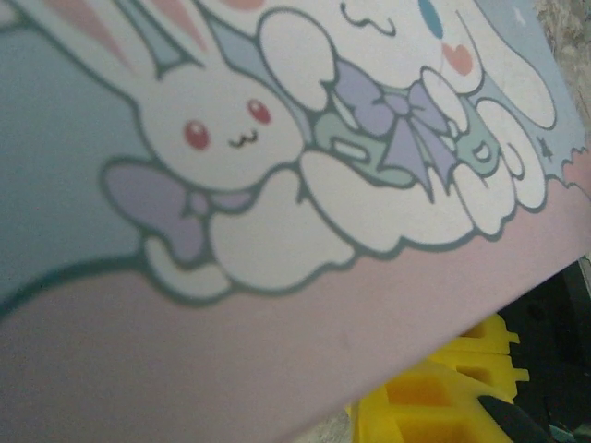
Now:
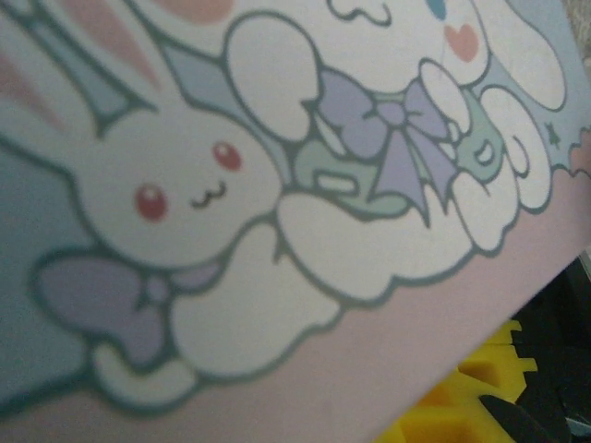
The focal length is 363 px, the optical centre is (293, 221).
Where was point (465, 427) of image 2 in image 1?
on the gripper
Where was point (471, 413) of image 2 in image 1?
on the gripper
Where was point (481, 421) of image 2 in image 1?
on the gripper
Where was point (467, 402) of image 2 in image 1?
on the gripper
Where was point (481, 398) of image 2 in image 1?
on the gripper
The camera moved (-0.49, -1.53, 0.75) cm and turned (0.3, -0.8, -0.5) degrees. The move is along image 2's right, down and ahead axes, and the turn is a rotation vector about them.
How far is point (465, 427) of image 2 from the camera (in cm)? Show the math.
Same point in image 1: it moves with the camera, so can't triangulate
Depth ≈ 5.5 cm
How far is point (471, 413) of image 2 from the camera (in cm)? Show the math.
Same point in image 1: it moves with the camera, so can't triangulate
Depth ≈ 5.8 cm
